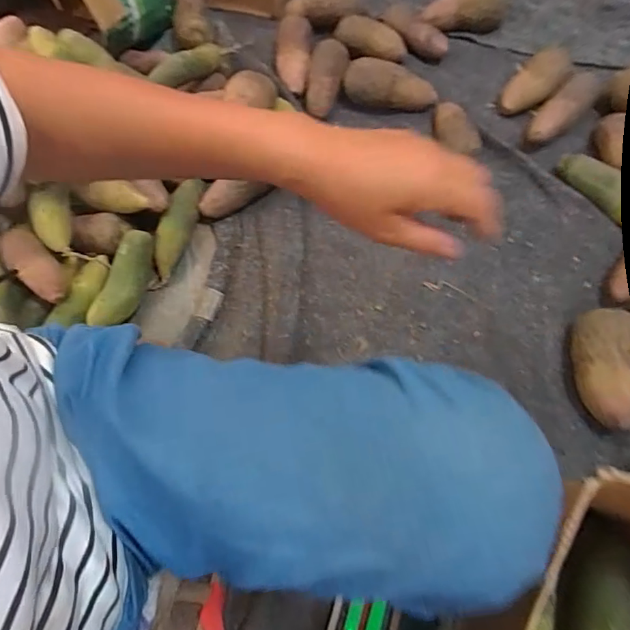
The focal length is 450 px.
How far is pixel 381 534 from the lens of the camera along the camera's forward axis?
20.0 centimetres

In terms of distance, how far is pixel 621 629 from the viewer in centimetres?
36.5

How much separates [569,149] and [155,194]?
71.9 cm

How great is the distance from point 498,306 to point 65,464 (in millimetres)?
641

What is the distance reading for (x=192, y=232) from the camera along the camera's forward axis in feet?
2.57

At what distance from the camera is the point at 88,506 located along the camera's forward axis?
0.29m

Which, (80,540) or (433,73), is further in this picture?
(433,73)

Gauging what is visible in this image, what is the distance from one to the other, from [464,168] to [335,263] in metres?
0.47

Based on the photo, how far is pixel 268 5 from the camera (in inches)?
41.33

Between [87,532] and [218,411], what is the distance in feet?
0.39

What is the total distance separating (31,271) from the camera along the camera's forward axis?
2.185ft

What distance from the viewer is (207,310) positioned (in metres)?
0.74

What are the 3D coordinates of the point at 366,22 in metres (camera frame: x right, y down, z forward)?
(0.098, -0.554, 0.869)

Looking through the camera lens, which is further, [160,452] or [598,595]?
[598,595]

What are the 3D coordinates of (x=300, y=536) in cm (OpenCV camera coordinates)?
(-0.7, 10.7, 21.8)

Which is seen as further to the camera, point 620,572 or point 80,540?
point 620,572

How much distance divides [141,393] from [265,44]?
84.3 cm

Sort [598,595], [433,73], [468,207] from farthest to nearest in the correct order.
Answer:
[433,73], [598,595], [468,207]

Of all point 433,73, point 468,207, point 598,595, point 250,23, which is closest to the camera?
point 468,207

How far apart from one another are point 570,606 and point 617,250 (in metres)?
0.56

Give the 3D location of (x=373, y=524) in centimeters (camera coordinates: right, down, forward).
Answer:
(2.6, 9.4, 20.2)

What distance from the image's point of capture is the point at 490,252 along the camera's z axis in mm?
747

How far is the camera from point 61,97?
0.27m
